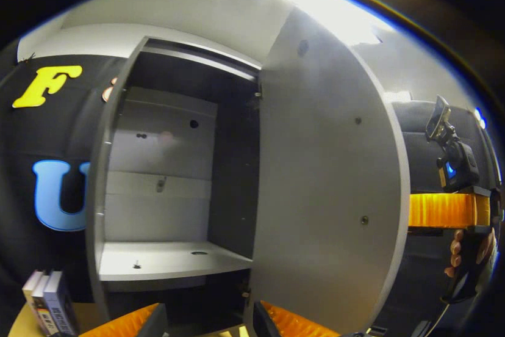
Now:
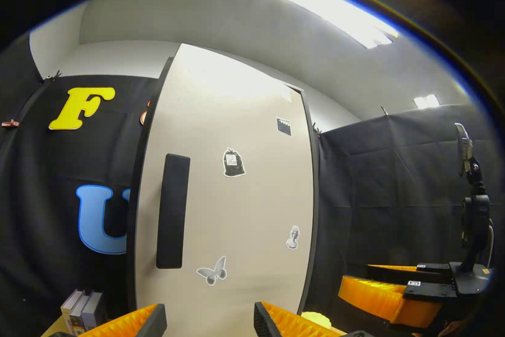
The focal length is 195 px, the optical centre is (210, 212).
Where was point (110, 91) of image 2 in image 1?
[77, 69]
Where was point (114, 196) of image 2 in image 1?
[72, 170]
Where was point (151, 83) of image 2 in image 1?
[119, 62]
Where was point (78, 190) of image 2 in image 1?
[36, 166]
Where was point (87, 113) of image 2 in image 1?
[51, 90]
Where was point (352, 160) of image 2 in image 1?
hidden
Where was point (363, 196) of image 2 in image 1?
hidden
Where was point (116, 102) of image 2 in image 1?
[82, 79]
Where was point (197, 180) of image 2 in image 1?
moved
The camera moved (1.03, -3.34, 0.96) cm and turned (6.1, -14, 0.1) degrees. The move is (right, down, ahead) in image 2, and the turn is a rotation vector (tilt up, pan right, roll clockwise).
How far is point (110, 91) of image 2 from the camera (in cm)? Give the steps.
Same point in image 1: (77, 69)
Lens distortion: too large to triangulate
Estimated depth ≈ 74.2 cm
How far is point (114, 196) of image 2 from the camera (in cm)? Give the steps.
Same point in image 1: (72, 170)
Lens distortion: too large to triangulate
Estimated depth ≈ 72.5 cm
